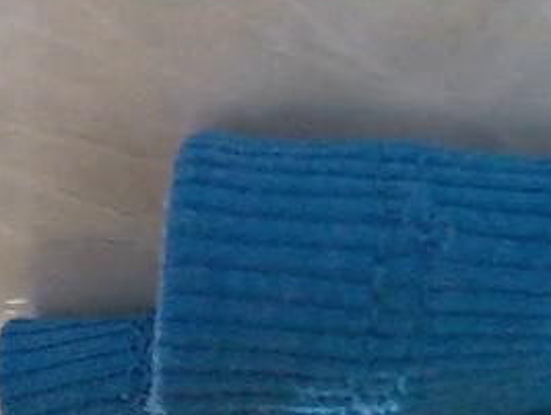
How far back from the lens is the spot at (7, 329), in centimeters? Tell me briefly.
The z-distance from the camera to the spot at (7, 329) is 7.8 centimeters.

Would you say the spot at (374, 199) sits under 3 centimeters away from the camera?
Nope

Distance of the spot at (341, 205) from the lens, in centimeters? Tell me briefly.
The distance from the camera to the spot at (341, 205) is 6.3 centimeters.

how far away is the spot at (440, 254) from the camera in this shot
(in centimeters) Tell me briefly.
The estimated depth of the spot at (440, 254) from the camera is 6.3 centimeters.

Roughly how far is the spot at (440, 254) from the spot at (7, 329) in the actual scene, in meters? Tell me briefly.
From the spot at (440, 254) to the spot at (7, 329) it is 0.043 meters.

